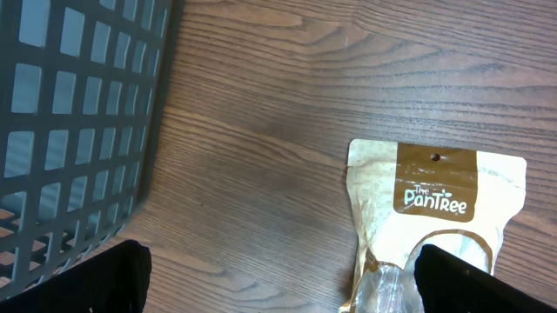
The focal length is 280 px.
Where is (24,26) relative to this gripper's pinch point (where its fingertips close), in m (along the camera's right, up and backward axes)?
(-0.128, 0.100, -0.047)

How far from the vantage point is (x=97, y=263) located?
74 millimetres

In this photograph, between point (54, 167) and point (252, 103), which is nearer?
point (54, 167)

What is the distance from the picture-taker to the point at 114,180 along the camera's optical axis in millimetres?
246

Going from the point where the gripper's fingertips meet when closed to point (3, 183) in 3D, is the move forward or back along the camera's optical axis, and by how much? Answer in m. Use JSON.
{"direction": "forward", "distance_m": 0.055}

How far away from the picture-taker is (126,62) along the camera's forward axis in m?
0.222

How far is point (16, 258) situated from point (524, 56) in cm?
41.1

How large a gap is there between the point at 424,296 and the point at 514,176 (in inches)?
9.11

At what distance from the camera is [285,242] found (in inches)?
12.04

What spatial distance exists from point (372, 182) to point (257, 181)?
0.387ft

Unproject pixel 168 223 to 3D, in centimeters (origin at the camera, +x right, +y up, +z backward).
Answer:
(-13.2, -7.9, -33.2)

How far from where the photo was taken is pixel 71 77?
17.6 centimetres

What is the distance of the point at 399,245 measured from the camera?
251 mm

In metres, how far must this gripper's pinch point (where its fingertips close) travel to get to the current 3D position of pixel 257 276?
0.244

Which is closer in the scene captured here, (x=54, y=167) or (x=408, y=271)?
(x=54, y=167)

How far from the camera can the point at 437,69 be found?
0.259 m

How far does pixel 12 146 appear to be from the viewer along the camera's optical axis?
0.150m

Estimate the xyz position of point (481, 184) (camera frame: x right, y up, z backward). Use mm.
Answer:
(178, -25, -247)

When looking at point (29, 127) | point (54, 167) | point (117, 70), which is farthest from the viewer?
point (117, 70)

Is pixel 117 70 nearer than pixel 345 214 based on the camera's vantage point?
Yes

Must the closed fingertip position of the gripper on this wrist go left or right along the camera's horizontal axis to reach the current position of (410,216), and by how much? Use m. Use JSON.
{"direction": "right", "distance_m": 0.116}

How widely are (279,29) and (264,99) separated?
0.072 metres

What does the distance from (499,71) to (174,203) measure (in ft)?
1.160

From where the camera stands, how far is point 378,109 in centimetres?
27.3

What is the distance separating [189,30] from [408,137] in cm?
25.2

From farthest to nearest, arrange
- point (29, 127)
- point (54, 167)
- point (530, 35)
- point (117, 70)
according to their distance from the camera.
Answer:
1. point (530, 35)
2. point (117, 70)
3. point (54, 167)
4. point (29, 127)

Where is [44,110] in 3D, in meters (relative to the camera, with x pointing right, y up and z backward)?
(-0.137, 0.027, -0.163)
